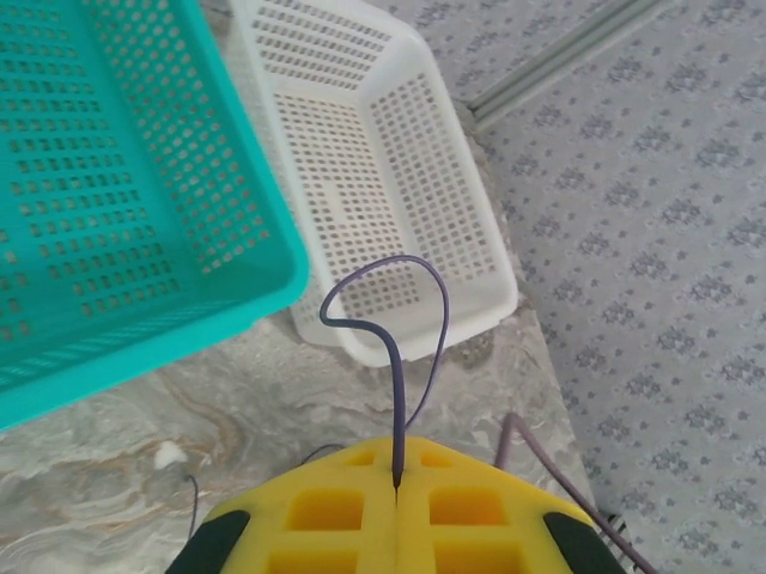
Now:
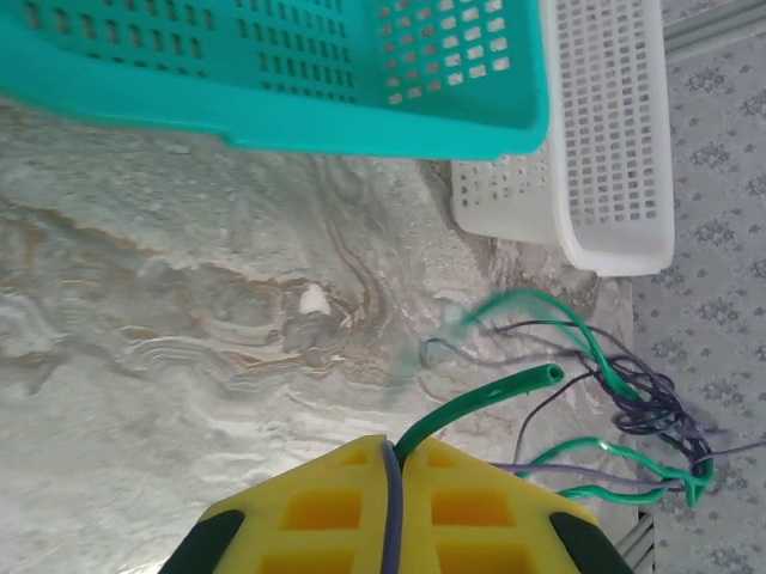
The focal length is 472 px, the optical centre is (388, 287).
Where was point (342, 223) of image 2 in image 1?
[184, 382]
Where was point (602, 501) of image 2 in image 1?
hidden
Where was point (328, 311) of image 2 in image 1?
[185, 458]
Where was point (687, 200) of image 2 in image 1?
[564, 221]
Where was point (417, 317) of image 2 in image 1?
[280, 431]
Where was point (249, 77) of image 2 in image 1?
[68, 306]
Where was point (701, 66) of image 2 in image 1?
[540, 105]
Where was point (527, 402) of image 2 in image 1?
hidden
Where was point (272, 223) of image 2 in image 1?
[114, 408]
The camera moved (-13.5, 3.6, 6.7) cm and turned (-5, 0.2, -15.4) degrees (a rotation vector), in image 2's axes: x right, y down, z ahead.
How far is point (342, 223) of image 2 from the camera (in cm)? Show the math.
Same point in image 1: (184, 382)
Lens distortion: small
With the camera's turn undone = (184, 382) rotated by (5, -0.2, 15.4) degrees = (171, 283)
Shift in x = 171 - 342 = -171 px
Pixels from centre = 171 - 388 = -217 px
Depth = (focal length · move right - pixels from centre · move ahead) / shift = (472 · (-13.5) - (-217) · 6.7) / (-171) = (-6372 - (-1453.9)) / (-171) = -4918.1 / (-171) = 28.8 cm
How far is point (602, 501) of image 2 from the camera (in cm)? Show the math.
Same point in image 1: hidden, so can't triangulate
Depth by eye ≈ 56.6 cm
